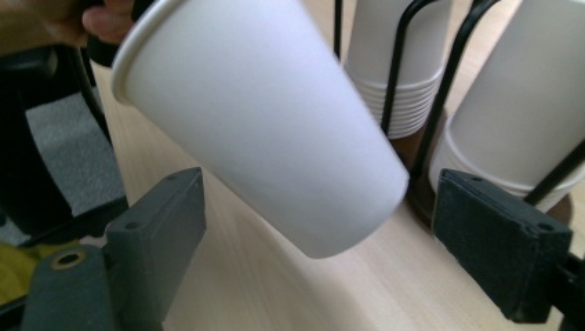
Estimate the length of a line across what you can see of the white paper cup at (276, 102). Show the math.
Real size ≈ 6.0 cm
Endpoints: (217, 175), (325, 44)
Apparent size = √((325 − 217)² + (175 − 44)²) = 170 px
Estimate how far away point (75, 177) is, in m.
1.37
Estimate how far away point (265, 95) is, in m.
0.10
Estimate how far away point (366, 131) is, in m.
0.12
